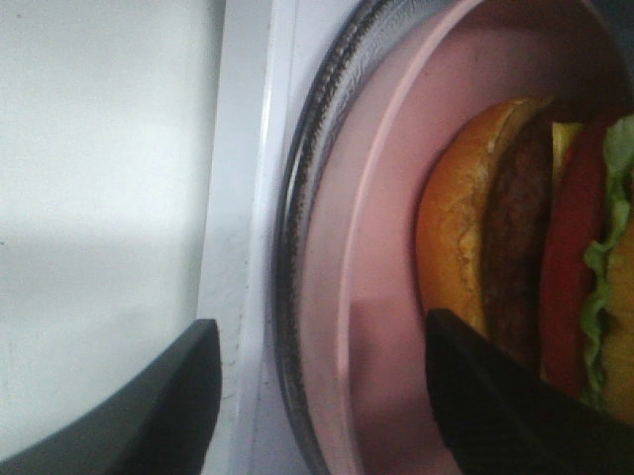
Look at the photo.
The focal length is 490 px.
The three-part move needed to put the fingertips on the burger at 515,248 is 5.6 centimetres right, 1.5 centimetres up and 2.5 centimetres forward.
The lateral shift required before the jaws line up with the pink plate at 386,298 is 2.4 centimetres right.
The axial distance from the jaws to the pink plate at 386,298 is 4.5 centimetres.
